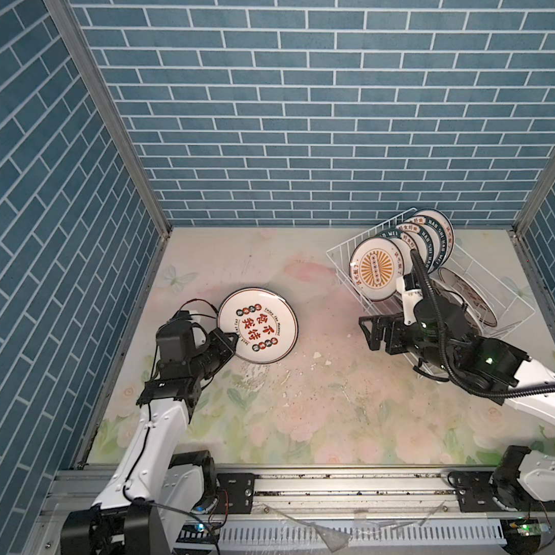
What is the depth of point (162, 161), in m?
1.074
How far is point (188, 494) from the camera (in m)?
0.590
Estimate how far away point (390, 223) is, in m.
1.100
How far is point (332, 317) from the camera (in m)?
1.024
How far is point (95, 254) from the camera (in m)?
0.901
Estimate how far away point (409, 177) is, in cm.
112.3
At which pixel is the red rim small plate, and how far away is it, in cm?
(448, 228), 103.0 cm
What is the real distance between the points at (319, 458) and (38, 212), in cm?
76.0
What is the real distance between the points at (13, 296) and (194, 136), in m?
0.564
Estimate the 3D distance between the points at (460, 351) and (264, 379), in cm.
52.2
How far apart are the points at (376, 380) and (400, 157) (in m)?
0.611
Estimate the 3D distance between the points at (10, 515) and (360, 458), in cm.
64.7
